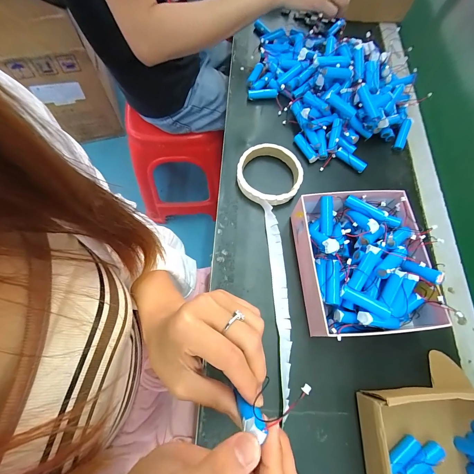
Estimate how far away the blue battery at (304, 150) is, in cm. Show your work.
Edge pixels: (295, 135), (315, 161)
Physical size ~ 5.1 cm
Apparent size = sqrt((315 - 295)**2 + (161 - 135)**2) = 33 px
Focal length ~ 260 px
Depth = focal length * physical size / apparent size = 260 * 5.1 / 33 = 40.2 cm
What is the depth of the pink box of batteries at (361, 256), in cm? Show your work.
Edge pixels: (299, 273), (443, 273)
Physical size ~ 17.3 cm
Apparent size = 443 - 299 = 144 px
Depth = focal length * physical size / apparent size = 260 * 17.3 / 144 = 31.2 cm
